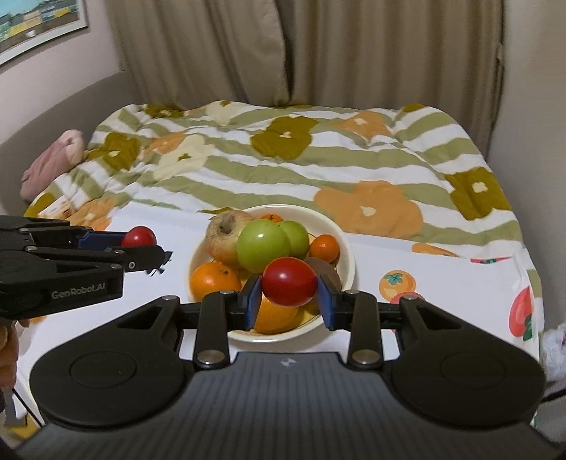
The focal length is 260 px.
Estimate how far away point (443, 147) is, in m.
0.803
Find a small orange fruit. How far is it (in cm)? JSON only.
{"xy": [213, 277], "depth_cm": 26.5}
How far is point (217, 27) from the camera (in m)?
1.067
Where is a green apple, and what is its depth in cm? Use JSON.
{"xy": [262, 241], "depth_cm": 25.5}
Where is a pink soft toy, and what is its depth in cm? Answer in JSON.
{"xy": [65, 152], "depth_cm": 82.1}
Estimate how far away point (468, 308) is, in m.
0.250
